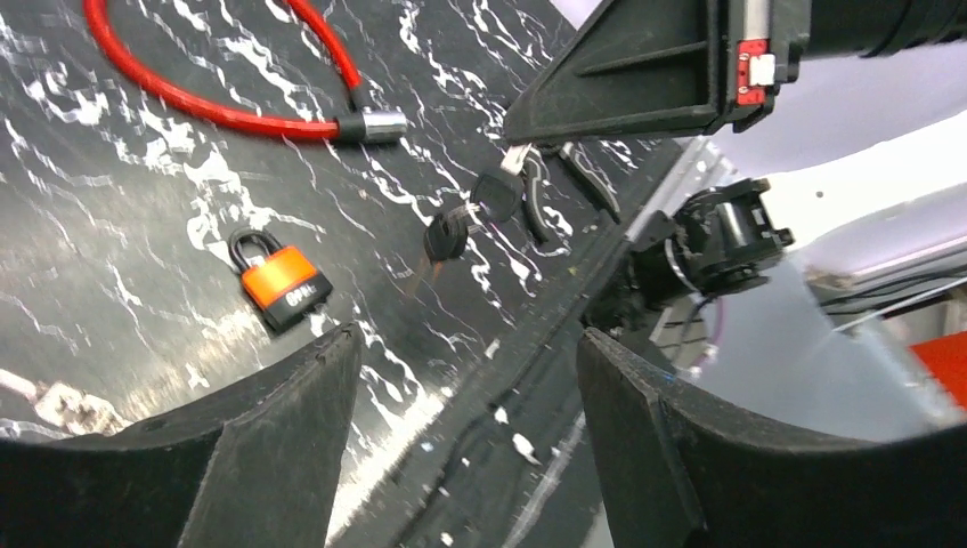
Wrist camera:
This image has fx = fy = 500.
From the camera's view, which of the two is not the rightmost: the key at (x=502, y=179) or the padlock at (x=286, y=285)?
The padlock

If the padlock at (x=286, y=285) and the key at (x=502, y=179) were both pushed rightward across the camera's view, which of the key at (x=502, y=179) or the padlock at (x=286, y=285) would be in the lead?
The key

If the two vertical halves of the frame changed places, would the black shackle at (x=246, y=236) be found to the left of the centre line?
No

